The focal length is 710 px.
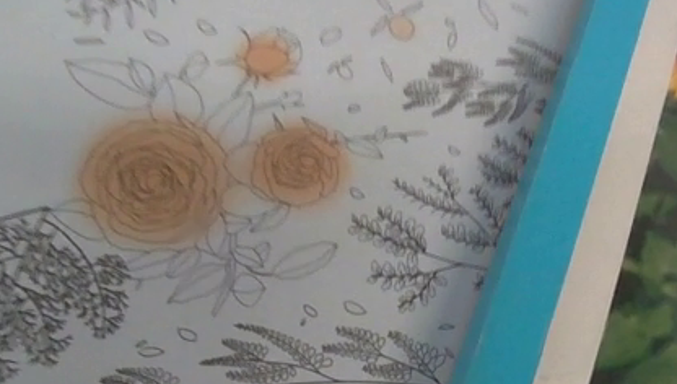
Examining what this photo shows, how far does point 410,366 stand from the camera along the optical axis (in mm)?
210

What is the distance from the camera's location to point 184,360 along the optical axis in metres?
0.20

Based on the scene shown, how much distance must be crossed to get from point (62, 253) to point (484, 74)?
14.5 centimetres

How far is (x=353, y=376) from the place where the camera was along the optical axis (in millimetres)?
207

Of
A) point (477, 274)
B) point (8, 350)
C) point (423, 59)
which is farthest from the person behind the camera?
point (423, 59)

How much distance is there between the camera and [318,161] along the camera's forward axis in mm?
230

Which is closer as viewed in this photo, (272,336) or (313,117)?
(272,336)

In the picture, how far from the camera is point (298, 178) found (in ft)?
0.74

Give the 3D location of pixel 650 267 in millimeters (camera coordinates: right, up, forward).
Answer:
(108, -26, 229)

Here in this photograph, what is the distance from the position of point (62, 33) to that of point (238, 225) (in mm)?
78

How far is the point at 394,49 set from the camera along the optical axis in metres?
0.25

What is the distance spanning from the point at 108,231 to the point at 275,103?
0.207 feet

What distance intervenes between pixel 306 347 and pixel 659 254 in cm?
12.5

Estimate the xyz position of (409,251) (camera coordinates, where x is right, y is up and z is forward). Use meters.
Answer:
(0.023, -0.019, 0.223)

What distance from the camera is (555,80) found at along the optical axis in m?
0.25

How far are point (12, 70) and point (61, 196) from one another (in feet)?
0.14

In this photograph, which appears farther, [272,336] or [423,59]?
[423,59]

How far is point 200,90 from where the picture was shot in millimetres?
233

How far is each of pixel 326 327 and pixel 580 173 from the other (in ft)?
0.31

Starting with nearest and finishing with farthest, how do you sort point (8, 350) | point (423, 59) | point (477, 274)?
point (8, 350) → point (477, 274) → point (423, 59)

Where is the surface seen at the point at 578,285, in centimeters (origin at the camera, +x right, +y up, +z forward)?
(8.0, -3.1, 22.4)

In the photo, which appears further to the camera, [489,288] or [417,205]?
[417,205]

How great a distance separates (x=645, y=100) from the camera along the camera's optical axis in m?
0.25
